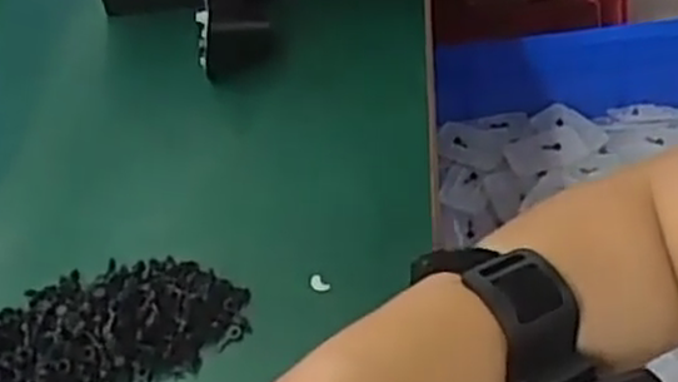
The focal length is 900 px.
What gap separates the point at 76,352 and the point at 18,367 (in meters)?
0.030

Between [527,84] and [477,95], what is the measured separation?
0.154ft

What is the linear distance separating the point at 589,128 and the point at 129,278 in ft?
1.599

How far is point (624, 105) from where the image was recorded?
0.819 meters

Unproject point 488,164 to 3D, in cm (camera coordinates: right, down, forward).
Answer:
(13.3, -2.4, 78.9)

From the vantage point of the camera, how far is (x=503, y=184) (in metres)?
0.773

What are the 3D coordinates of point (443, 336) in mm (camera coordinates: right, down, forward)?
(36, 48, 310)

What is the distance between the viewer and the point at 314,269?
45.0 cm

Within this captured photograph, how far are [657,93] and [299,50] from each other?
0.414 meters

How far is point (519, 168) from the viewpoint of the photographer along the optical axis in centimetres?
78.0

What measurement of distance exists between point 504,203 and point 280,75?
295 mm

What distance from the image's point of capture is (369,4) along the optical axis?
0.566 m

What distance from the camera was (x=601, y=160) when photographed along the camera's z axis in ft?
2.556

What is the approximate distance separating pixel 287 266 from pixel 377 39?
6.88 inches

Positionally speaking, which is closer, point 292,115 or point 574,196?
point 574,196

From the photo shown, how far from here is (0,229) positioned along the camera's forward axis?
0.481 m

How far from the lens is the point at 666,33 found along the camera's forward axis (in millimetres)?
767

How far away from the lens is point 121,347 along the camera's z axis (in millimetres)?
418

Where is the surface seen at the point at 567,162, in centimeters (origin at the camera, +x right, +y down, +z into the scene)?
(20.0, -2.6, 77.9)
